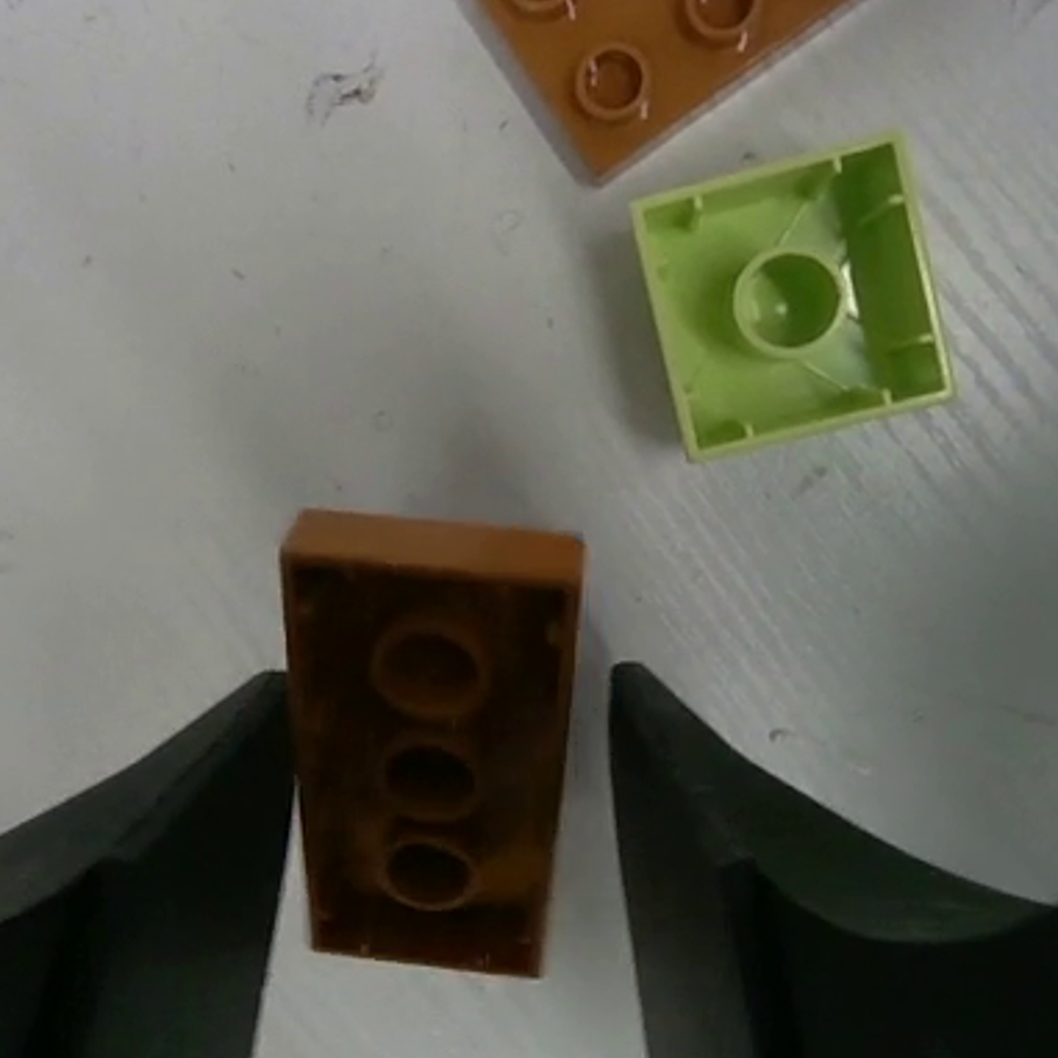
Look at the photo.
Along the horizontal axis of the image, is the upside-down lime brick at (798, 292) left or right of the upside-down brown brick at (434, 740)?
right
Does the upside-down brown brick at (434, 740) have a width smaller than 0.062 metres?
yes
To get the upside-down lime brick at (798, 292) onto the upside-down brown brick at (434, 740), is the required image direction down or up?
down
